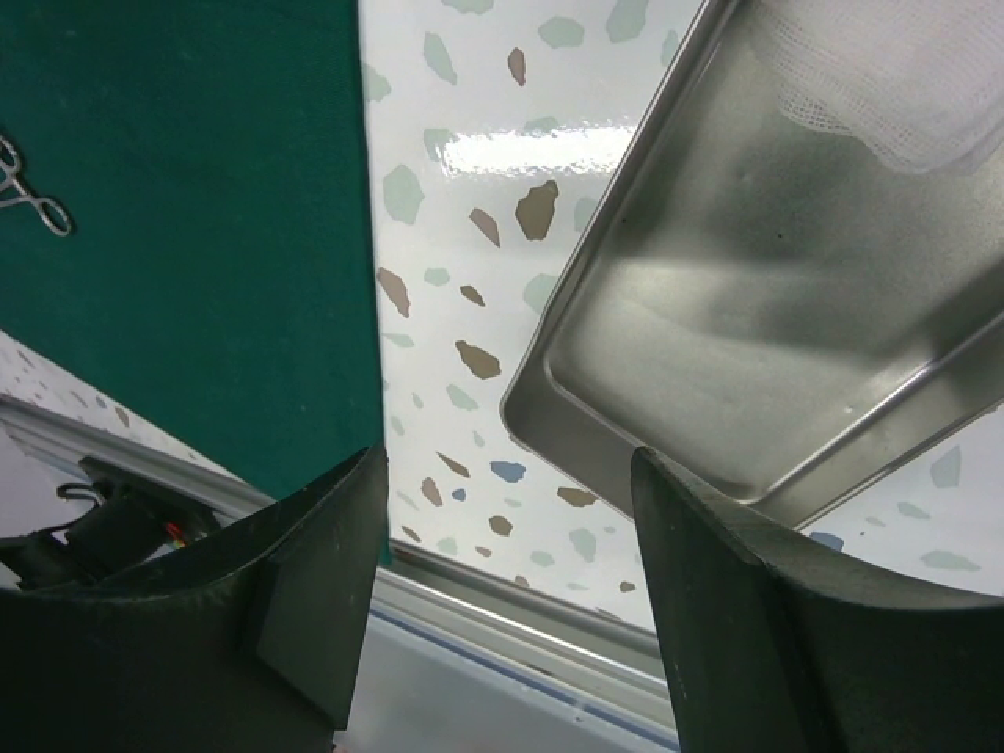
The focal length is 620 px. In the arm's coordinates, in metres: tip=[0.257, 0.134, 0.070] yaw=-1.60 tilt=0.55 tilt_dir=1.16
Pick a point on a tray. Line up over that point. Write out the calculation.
Tray: at (775, 309)
Spot straight below the gripper: (611, 332)
Error right in the image ≈ 0.044 m
Error up in the image ≈ 0.023 m
Image right, in the arm's axes = (cos(yaw), sin(yaw)) = (cos(-1.60), sin(-1.60)) = (-0.029, -1.000)
Image up, in the arm's axes = (-sin(yaw), cos(yaw)) = (1.000, -0.029)
Move = error right × image right + error up × image up = 0.044 × (-0.029, -1.000) + 0.023 × (1.000, -0.029) = (0.022, -0.045) m
New position = tip + move = (0.257, 0.134) + (0.022, -0.045) = (0.279, 0.089) m
Distance to move = √(0.022² + (-0.045)²) = 0.050 m
Lined up to begin with (within 0.02 m)? 0.050 ≥ 0.02, so no
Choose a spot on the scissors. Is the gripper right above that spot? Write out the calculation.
Scissors: at (50, 210)
Spot straight below the gripper: (611, 332)
Error right in the image ≈ -0.316 m
Error up in the image ≈ -0.025 m (as if seen from straight overhead; perspective puts the point's pixel above the landing spot)
Image right, in the arm's axes = (cos(yaw), sin(yaw)) = (cos(-1.60), sin(-1.60)) = (-0.029, -1.000)
Image up, in the arm's axes = (-sin(yaw), cos(yaw)) = (1.000, -0.029)
Move = error right × image right + error up × image up = -0.316 × (-0.029, -1.000) + (-0.025) × (1.000, -0.029) = (-0.016, 0.317) m
New position = tip + move = (0.257, 0.134) + (-0.016, 0.317) = (0.241, 0.451) m
Distance to move = √((-0.016)² + 0.317²) = 0.317 m
Lined up (within 0.02 m)? 0.317 ≥ 0.02, so no
